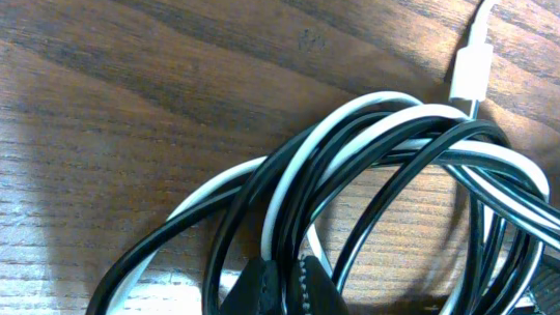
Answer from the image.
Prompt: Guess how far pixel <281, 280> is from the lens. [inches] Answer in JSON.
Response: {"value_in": 3.5}

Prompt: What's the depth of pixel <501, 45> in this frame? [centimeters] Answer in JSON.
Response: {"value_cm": 11.0}

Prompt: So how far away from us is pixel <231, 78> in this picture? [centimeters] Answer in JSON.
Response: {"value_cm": 8.7}

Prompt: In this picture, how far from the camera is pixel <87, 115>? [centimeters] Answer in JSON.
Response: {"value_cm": 7.9}

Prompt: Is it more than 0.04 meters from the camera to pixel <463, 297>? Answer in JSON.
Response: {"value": true}

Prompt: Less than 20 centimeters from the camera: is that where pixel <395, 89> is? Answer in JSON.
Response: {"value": true}

